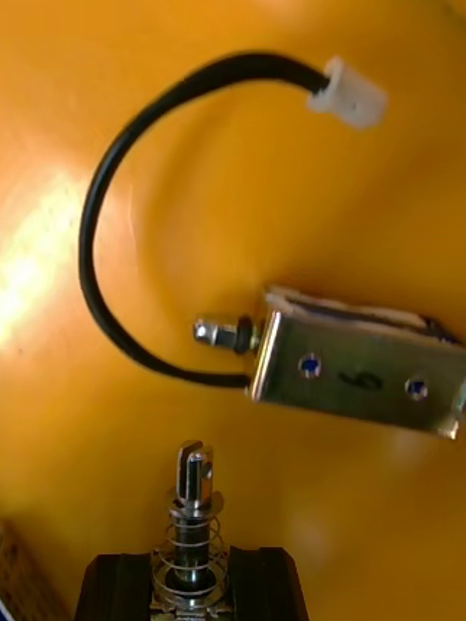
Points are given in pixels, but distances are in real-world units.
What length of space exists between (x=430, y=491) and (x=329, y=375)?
0.123 ft

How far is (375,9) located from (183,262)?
0.05m

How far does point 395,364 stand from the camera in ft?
0.26

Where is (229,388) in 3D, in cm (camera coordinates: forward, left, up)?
(9.6, 0.1, -1.3)

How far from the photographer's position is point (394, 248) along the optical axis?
90 mm

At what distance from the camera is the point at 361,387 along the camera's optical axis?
0.261 ft

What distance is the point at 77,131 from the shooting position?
8.6 centimetres

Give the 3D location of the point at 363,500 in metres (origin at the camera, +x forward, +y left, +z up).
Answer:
(0.101, -0.023, -0.033)

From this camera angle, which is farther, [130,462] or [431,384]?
[130,462]

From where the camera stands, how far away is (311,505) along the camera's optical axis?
0.10 m

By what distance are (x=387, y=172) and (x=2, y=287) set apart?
64mm

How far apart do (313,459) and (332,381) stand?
0.085 ft

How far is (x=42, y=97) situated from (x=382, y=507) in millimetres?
89

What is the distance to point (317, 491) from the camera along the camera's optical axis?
10.1 centimetres

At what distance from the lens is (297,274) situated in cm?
9.1

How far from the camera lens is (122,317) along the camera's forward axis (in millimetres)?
93

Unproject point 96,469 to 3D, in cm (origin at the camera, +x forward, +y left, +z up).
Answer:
(10.0, 2.4, -2.8)

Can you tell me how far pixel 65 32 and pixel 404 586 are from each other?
4.33 inches

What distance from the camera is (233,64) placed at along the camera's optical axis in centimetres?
6.2
